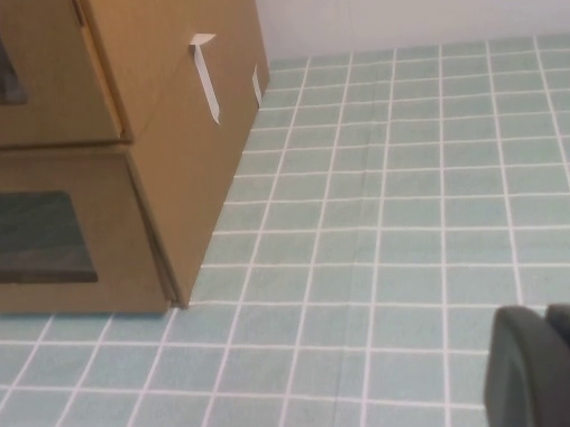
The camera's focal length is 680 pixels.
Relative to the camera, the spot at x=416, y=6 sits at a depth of 72.5 cm.
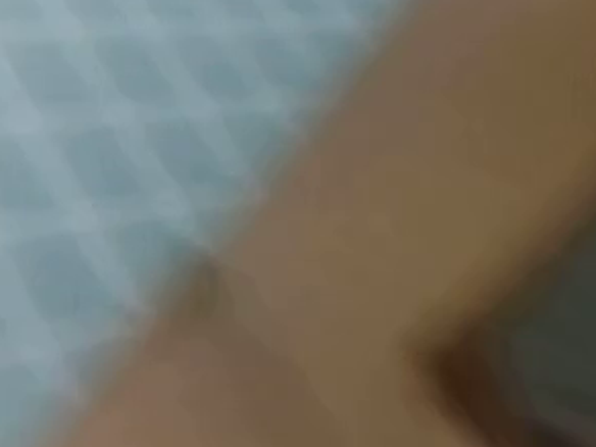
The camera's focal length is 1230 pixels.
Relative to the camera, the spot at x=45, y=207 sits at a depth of 45.3 cm.
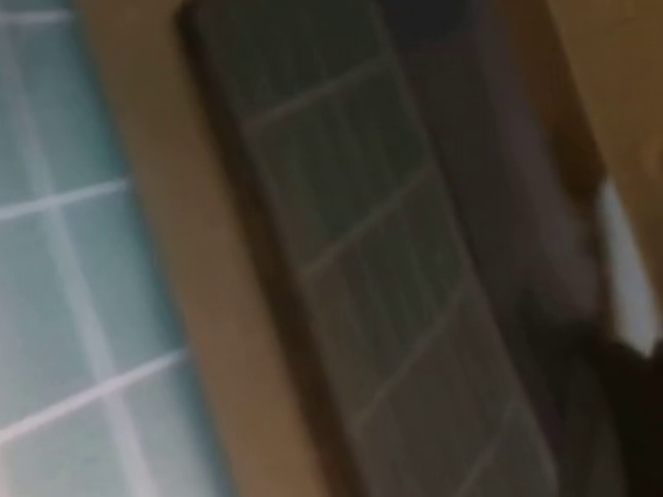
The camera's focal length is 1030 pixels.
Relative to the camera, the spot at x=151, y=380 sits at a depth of 28.2 cm.
